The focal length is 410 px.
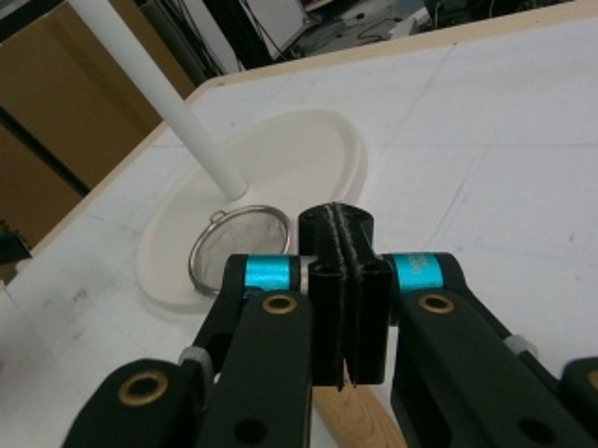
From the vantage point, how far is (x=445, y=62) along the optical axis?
32.6cm

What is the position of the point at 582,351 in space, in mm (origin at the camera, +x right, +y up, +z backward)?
(101, -46, -147)

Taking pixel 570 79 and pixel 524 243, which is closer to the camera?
pixel 524 243

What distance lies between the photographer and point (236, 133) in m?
0.45

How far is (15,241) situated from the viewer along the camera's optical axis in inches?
11.88

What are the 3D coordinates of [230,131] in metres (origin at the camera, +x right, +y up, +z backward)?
(-0.077, 0.104, -0.456)

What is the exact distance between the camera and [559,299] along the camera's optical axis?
163 millimetres

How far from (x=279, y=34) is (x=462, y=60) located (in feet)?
7.96

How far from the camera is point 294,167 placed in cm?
31.2

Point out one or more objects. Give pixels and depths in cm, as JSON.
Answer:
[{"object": "strainer", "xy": [234, 239], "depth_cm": 27.1}, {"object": "handle", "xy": [352, 420], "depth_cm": 14.9}]

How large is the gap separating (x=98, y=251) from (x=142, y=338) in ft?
0.58

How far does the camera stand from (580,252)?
172 millimetres

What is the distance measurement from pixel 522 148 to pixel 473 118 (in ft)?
0.15

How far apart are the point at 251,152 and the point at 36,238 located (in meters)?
1.83

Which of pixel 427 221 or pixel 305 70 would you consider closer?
pixel 427 221

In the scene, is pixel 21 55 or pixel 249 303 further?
pixel 21 55

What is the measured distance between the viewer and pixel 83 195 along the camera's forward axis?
74.60 inches

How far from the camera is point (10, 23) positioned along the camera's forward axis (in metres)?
1.66
